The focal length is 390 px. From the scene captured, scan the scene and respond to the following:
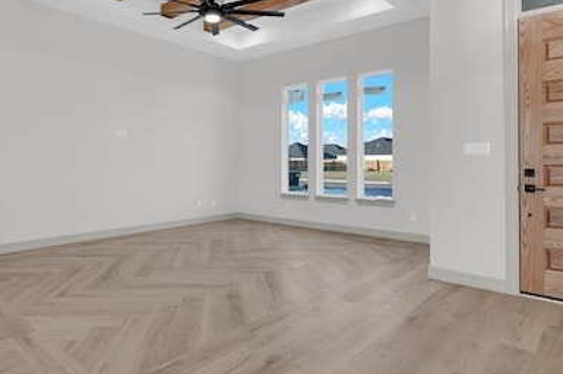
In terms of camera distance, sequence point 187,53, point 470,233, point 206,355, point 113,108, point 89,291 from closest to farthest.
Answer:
point 206,355 < point 89,291 < point 470,233 < point 113,108 < point 187,53

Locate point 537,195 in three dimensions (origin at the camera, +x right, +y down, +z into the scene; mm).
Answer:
(2097, 43, 3650)

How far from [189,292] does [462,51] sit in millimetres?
3356

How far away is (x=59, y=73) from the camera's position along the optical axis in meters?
4.98

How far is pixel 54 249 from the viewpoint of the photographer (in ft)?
15.8

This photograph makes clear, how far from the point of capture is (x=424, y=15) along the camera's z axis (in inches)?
226

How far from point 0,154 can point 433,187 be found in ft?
16.5

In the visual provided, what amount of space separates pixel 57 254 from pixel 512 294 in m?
4.73

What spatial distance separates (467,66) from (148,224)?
4.93 metres

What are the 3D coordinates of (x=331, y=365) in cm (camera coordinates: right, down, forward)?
(25, 99, 235)

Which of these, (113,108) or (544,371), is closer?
(544,371)

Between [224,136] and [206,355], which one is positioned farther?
[224,136]

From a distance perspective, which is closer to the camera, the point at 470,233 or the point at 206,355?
the point at 206,355

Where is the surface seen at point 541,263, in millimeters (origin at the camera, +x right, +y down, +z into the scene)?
(2102, 609, 3651)

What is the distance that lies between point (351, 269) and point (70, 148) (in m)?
4.05

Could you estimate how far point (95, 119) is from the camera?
5478 millimetres

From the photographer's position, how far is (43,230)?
4920 millimetres

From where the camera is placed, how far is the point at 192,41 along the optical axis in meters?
6.55

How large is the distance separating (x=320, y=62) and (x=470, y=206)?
3.90 m

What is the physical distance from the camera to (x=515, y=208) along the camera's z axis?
147 inches

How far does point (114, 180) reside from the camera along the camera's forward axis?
5787 mm

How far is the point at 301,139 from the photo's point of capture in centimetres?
750

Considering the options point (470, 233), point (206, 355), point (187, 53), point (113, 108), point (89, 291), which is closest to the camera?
point (206, 355)
